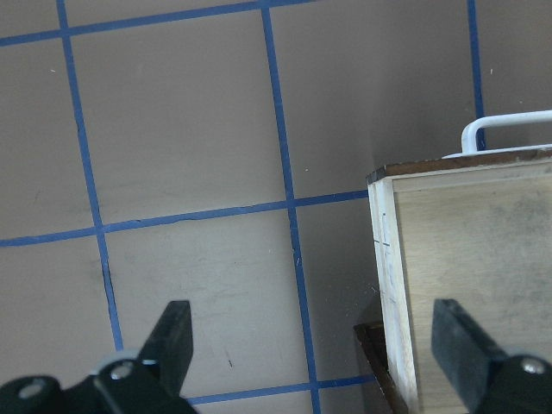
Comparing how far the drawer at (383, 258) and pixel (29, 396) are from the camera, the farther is the drawer at (383, 258).
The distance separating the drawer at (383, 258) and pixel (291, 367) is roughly 9.1 in.
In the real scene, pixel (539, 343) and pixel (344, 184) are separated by 10.1 in, point to point.
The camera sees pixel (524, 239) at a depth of 15.2 in.
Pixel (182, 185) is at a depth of 19.4 in.
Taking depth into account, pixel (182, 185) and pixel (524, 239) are 14.8 in apart.
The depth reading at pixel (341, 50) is 18.9 in.
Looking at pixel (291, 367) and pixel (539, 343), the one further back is pixel (291, 367).
